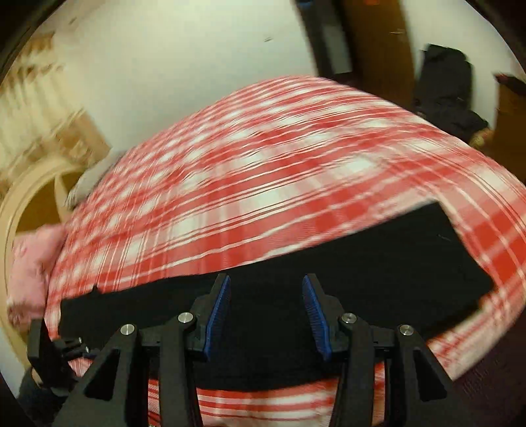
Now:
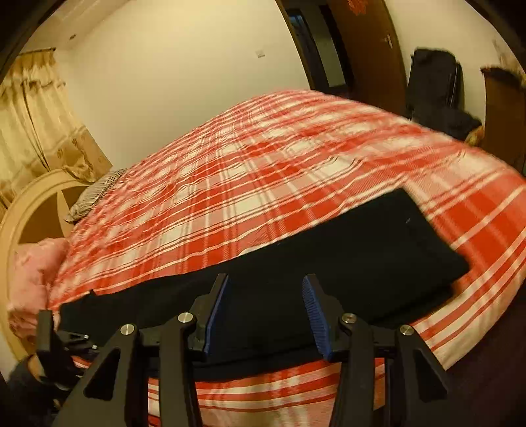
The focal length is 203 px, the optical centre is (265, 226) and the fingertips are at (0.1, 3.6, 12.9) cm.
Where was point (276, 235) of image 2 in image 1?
[305, 236]
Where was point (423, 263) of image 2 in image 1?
[455, 280]
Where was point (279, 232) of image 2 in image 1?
[308, 233]
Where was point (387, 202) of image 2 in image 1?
[431, 218]
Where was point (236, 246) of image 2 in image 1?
[259, 245]
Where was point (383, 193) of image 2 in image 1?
[418, 203]
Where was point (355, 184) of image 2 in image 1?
[383, 187]
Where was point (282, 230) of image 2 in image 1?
[311, 231]
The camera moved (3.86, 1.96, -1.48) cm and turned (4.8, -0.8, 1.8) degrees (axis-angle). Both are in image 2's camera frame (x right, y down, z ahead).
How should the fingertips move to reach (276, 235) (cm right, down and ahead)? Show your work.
Match in image 1: (305, 236)
Lens distortion: small
Corrected for the turn = (305, 236) rotated by (-4.8, 0.8, -1.8) degrees = (309, 252)
Disparity in x = 309 - 276 = 33 px
Pixels from centre = 309 - 265 = 44 px
Depth = (focal length × move right - pixels from centre × move ahead) / disparity = (203 × 3.86 - 44 × (-1.48)) / 33 = (783.58 - (-65.12)) / 33 = 848.7 / 33 = 25.7 cm
Right of the camera = (x - centre x) × depth / focal length = (276 - 265) × 25.7 / 203 = 1.4 cm
Down from the camera = (y - centre y) × depth / focal length = (235 - 226) × 25.7 / 203 = 1.1 cm
Offset = (right, down, depth) - fingertips = (1.4, 1.1, 25.7) - (0.1, 3.6, 12.9) = (1.3, -2.5, 12.8) cm
Is that point where the fingertips would close? no
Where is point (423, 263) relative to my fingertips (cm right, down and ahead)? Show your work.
Match in image 1: (455, 280)
Lens distortion: too large to triangulate
Depth ≈ 11.5 cm
Right of the camera ≈ 11.8 cm
Down from the camera ≈ 2.8 cm
Offset = (right, down, depth) - fingertips = (11.8, 2.8, 11.5) - (0.1, 3.6, 12.9) = (11.7, -0.8, -1.4) cm
Is that point where the fingertips would close? no
